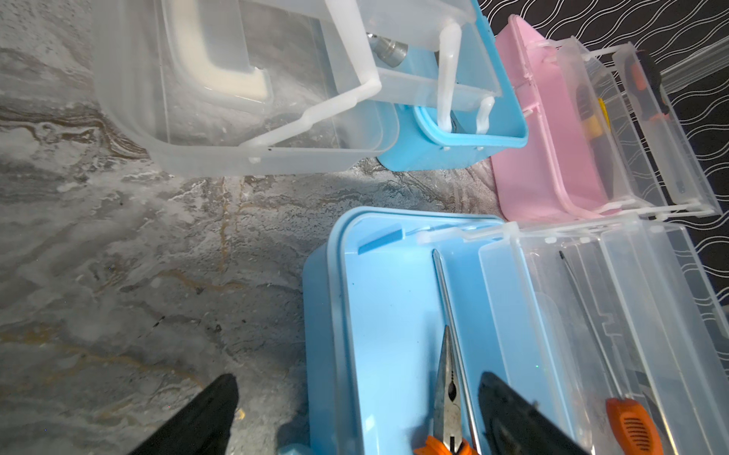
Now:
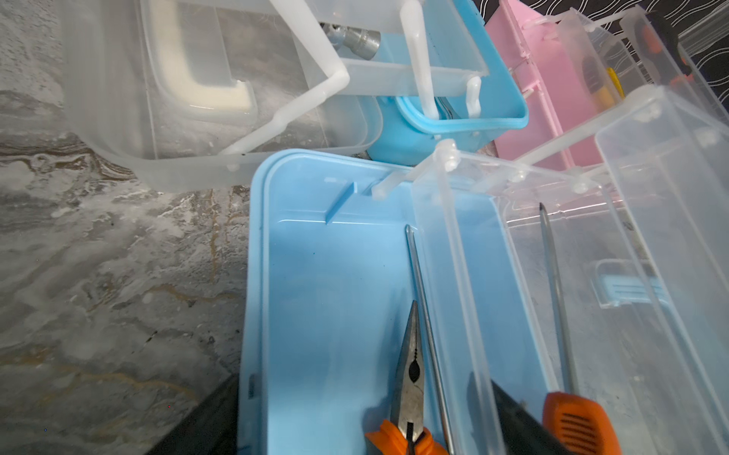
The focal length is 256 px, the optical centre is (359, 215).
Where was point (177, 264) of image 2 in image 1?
[186, 250]
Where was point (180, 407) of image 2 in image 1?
[185, 392]
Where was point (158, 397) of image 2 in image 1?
[164, 381]
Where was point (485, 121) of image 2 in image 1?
[490, 138]
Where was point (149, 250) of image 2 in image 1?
[159, 234]
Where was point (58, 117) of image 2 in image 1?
[66, 84]
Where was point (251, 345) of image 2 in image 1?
moved
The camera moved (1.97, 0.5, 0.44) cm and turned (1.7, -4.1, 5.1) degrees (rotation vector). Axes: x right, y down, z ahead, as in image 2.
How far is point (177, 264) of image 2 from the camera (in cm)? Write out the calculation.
Same point in image 1: (186, 250)
Lens distortion: small
Without the rotation = (186, 250) rotated by (-1.7, 4.1, -5.1) degrees = (215, 270)
Shift in x = 215 - 177 = 38 px
Pixels from centre = 215 - 359 = -144 px
Depth = (focal length × move right - pixels from centre × move ahead) / shift = (256 × 1.97 - (-144) × 0.44) / 38 = (504.32 - (-63.36)) / 38 = 567.68 / 38 = 14.9 cm
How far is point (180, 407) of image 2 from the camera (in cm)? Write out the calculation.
Same point in image 1: (185, 392)
Lens distortion: small, but non-square pixels can throw off triangulation
Estimated depth ≈ 13.1 cm
